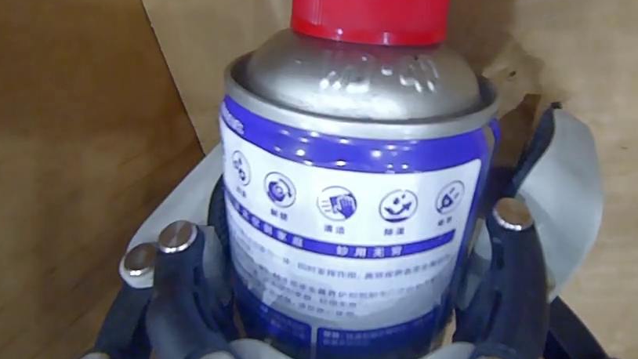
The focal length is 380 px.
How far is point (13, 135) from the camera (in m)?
0.088
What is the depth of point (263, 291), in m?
0.077
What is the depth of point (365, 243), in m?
0.067
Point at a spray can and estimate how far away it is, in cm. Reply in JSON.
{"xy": [358, 132], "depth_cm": 6.1}
